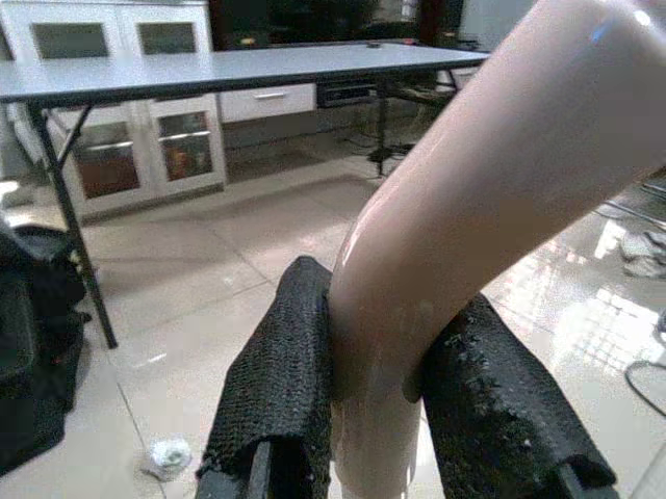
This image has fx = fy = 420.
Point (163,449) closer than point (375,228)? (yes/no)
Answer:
no
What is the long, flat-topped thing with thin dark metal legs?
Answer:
A folding table.
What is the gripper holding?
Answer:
It is holding a smooth, shiny, beige bent cylinder that looks like a mannequin limb.
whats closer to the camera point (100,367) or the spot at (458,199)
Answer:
It looks like the spot at (458,199) is nearer.
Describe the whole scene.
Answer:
A gripper with black textured fingers holds a shiny beige, bent tube-like object above a glossy tiled floor. Behind it are a long table with dark metal legs and white cabinets with glass panels. Dark bags or similar black items sit at the left, and a crumpled whitish thing lies on the floor.
